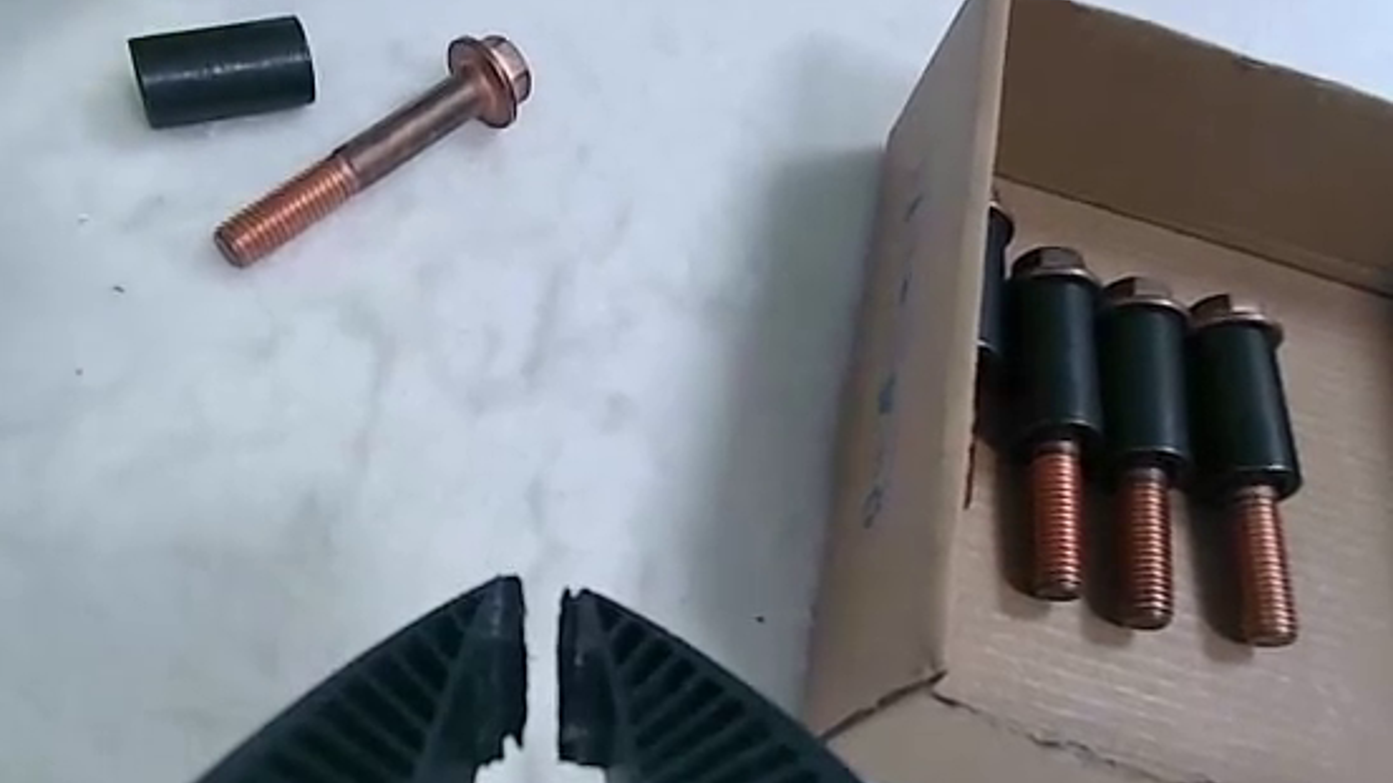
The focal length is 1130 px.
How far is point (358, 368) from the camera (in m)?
0.229
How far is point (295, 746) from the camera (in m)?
0.104
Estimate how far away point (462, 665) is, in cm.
11.9
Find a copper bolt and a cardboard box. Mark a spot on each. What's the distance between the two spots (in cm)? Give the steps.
Copper bolt: at (482, 89), depth ≈ 25.8 cm
Cardboard box: at (1205, 167), depth ≈ 26.4 cm
Gap in the image plane ≈ 16.7 cm
Depth gap = 26.4 - 25.8 = 0.6 cm
Straight-line distance = √(gap in the image plane² + depth gap²) = √(16.7² + 0.6²) = 16.7 cm
